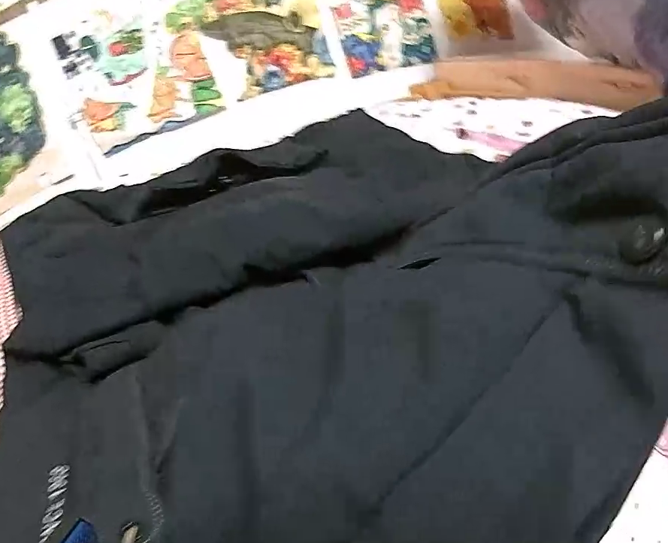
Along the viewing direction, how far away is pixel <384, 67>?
98.9 centimetres
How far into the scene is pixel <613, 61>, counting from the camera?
58.3 centimetres
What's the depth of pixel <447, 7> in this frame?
101.0 centimetres
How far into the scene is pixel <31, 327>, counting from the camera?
30.7 centimetres
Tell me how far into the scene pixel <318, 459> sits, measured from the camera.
13.7 centimetres
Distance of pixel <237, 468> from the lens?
14.3 centimetres
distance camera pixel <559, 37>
68.3 centimetres
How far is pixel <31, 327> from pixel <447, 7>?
112.7 centimetres
